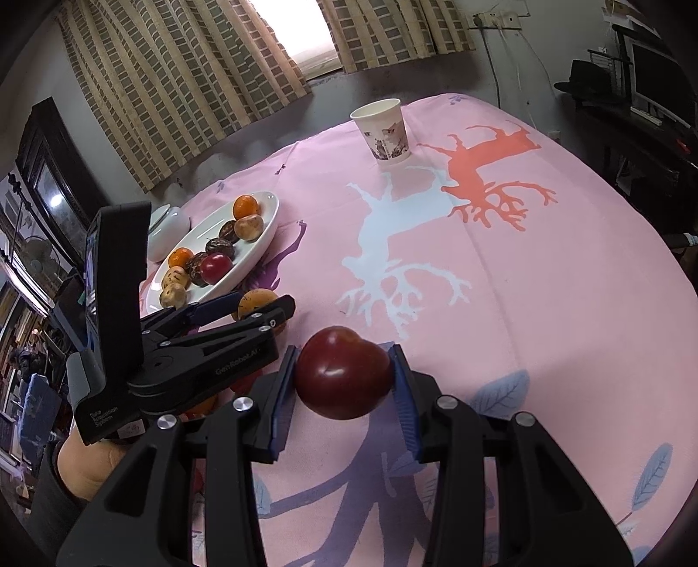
<question>Is the dark red plum at [343, 372] more remote from the camera than pixel [276, 143]?</question>
<answer>No.</answer>
<question>Is pixel [274, 490] more remote from the camera than pixel [338, 257]?</question>
<answer>No.</answer>
<question>Is pixel [158, 292] more remote from the camera than pixel [502, 181]?</question>
<answer>Yes.</answer>
